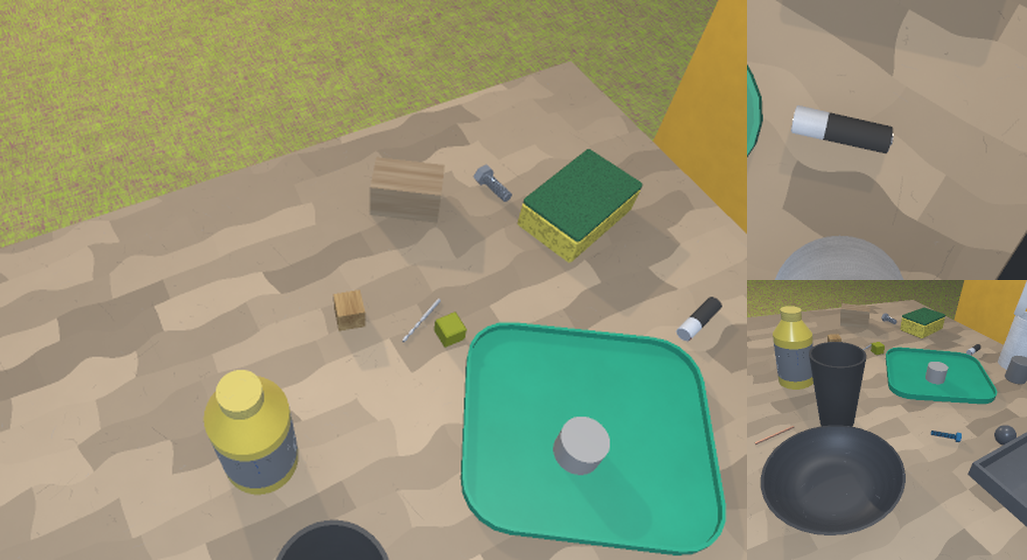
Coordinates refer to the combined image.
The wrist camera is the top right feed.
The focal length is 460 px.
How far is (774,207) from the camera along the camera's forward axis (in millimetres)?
241

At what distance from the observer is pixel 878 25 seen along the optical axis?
0.238 metres

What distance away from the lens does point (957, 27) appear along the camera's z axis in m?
0.243

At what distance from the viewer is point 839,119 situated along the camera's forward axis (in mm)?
229

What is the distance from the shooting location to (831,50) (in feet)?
0.776

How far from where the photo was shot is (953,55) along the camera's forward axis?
245mm
